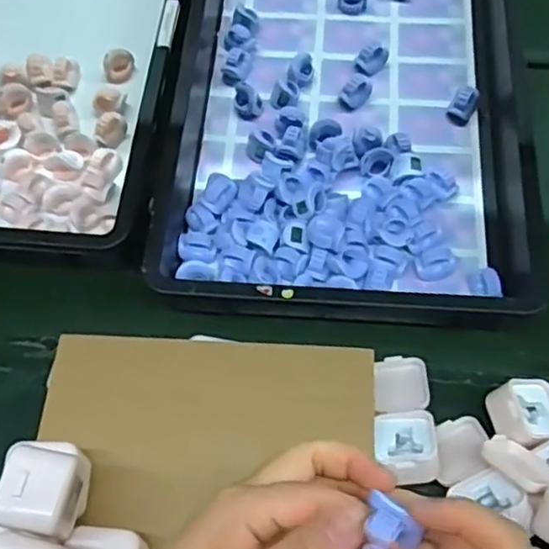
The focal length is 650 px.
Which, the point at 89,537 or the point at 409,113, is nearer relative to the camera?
the point at 89,537

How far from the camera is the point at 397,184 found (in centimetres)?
69.2

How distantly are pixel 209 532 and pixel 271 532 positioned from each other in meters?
0.026

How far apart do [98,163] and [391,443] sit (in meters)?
0.421

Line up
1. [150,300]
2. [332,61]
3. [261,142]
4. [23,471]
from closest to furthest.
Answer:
1. [23,471]
2. [150,300]
3. [261,142]
4. [332,61]

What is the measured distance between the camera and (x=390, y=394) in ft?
1.894

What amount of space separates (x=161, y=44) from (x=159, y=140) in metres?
0.128

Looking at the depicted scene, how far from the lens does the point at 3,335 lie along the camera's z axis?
630 millimetres

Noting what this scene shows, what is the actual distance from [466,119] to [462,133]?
1.5 cm

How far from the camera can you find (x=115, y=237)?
1.985 ft

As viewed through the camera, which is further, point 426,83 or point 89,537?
point 426,83

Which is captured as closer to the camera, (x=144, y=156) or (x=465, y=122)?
(x=144, y=156)

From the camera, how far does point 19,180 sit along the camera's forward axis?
70.4cm

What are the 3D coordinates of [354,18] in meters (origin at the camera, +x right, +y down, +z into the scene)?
(0.101, -0.320, 0.840)

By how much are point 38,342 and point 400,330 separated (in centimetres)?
35.6

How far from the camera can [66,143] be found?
2.373 ft

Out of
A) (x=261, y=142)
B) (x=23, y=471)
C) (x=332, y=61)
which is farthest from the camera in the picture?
(x=332, y=61)

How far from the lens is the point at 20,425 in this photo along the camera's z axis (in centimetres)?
58.8

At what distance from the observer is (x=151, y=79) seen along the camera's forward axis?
700 millimetres

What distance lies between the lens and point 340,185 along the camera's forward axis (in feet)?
2.292

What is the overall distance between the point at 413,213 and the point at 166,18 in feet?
1.131

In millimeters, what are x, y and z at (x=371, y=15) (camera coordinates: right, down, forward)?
(122, -322, 839)

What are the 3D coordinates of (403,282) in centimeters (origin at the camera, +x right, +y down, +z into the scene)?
(13.0, 0.9, 65.0)
